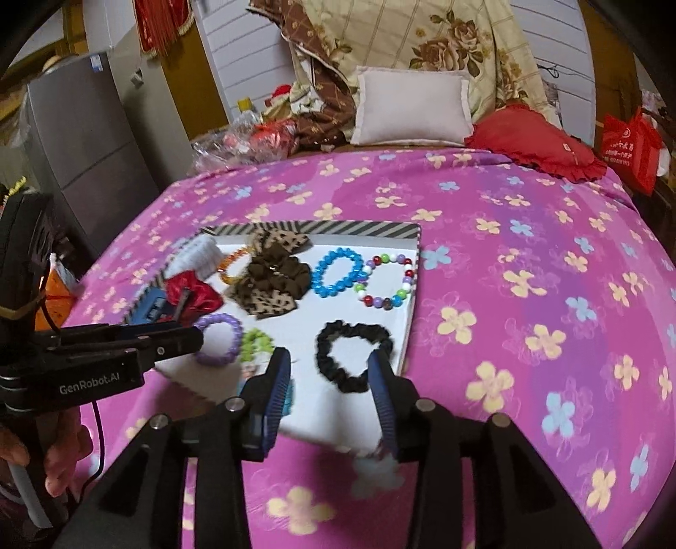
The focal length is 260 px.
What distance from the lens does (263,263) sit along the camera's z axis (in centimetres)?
27.3

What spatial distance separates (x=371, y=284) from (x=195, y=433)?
0.216 meters

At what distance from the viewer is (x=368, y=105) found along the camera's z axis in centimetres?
72.5

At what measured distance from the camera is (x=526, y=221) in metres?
0.276

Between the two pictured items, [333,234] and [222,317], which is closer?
[222,317]

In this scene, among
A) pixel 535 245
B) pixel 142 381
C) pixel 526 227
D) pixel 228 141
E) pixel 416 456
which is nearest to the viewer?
pixel 416 456

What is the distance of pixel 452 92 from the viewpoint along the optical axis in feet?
1.997

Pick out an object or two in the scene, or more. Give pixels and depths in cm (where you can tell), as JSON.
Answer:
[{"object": "black scrunchie", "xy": [353, 355], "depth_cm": 20.7}, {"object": "red bag", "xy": [630, 152]}, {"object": "pink floral bedspread", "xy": [528, 262], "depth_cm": 22.8}]

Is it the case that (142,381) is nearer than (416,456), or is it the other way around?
(416,456)

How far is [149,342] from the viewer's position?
12.2cm

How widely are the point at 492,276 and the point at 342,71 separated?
93.4 cm

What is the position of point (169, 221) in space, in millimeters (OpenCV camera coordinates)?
(-416, -180, 580)

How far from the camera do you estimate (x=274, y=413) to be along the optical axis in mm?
86

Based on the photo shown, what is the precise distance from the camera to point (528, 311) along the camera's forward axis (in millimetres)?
188

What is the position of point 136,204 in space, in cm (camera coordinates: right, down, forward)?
(-106.6, -47.4, 111.0)

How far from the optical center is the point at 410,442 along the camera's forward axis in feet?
0.216

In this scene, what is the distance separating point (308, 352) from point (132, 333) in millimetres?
146

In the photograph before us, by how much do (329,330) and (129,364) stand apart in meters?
0.157
